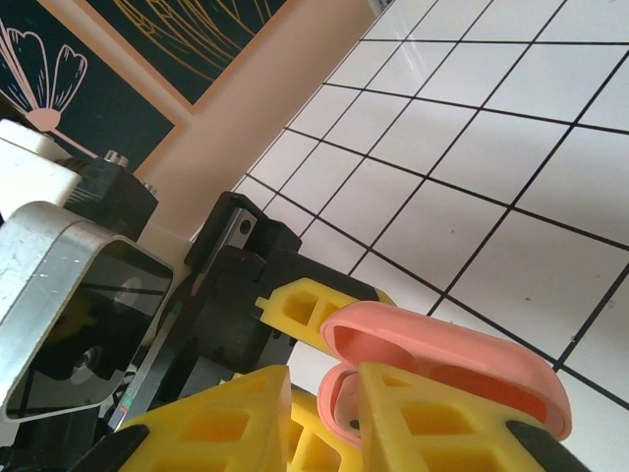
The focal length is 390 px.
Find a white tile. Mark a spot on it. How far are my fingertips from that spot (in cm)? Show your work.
Where the fingertips would meet: at (322, 383), depth: about 9.3 cm
White tile: at (538, 279), depth: about 30.4 cm
Forward = object depth - fingertip depth = 30.4 - 9.3 = 21.1 cm
Right of the fingertips: about 17.5 cm
Down from the fingertips: about -0.3 cm
Distance = sqrt(forward^2 + right^2 + down^2) = sqrt(21.1^2 + 17.5^2 + (-0.3)^2) = 27.4 cm
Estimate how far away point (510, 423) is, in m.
0.06
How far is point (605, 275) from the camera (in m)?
0.28
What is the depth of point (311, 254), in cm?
45.9
